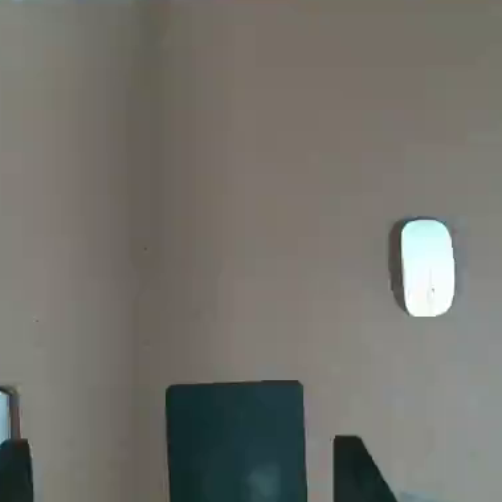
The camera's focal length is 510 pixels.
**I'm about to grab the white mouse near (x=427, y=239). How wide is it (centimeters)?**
6.1 cm.

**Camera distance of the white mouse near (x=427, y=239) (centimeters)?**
59.1 cm.

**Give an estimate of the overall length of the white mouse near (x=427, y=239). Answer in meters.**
0.111 m.

